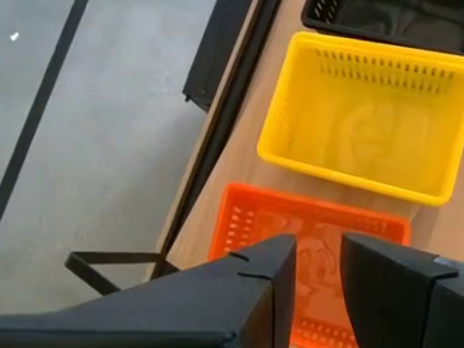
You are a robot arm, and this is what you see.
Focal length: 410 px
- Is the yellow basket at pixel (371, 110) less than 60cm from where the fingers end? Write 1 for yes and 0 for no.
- 1
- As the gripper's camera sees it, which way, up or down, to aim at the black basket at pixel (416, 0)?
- Up
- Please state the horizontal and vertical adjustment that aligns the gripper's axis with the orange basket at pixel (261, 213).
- Left 2.9cm and down 9.8cm
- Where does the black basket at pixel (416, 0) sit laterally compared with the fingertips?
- Right 13.1cm
